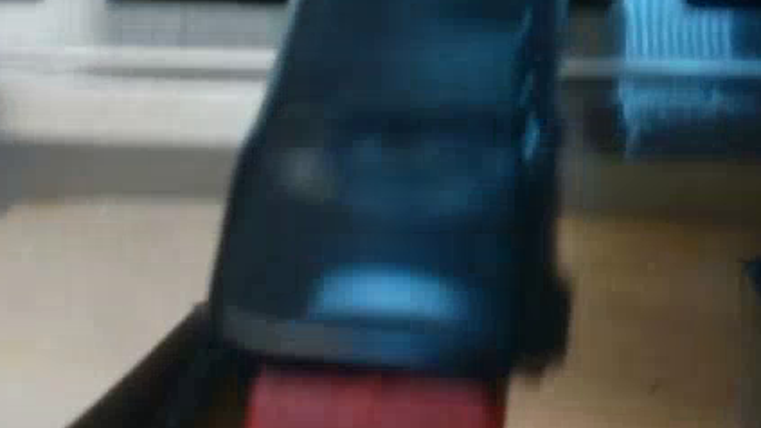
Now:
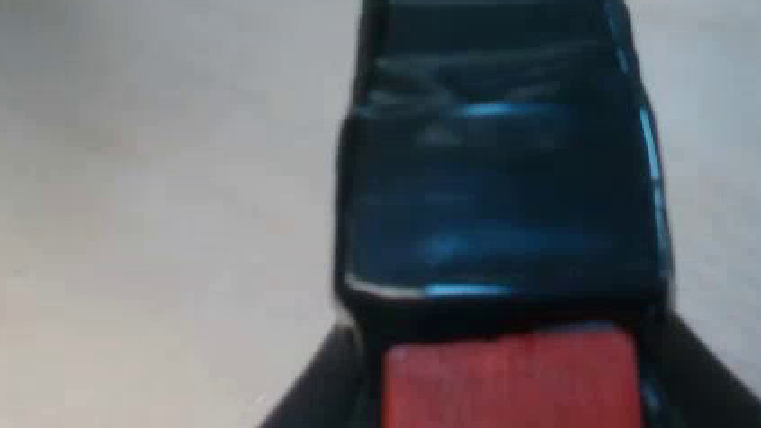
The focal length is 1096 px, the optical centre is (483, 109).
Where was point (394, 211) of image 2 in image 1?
moved
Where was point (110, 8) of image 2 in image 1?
out of view
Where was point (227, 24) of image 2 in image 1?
out of view
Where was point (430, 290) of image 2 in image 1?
moved
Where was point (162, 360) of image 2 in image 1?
out of view
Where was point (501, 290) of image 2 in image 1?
moved
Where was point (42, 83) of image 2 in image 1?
out of view
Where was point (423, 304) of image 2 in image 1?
moved
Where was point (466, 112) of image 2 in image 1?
moved
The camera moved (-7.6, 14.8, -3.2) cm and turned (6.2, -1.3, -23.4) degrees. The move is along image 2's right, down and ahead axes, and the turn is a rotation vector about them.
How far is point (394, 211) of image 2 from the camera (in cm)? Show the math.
Same point in image 1: it moved, so can't triangulate
Depth ≈ 8.7 cm
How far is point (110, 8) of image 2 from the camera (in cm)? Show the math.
Same point in image 1: out of view, so can't triangulate
Depth ≈ 24.5 cm
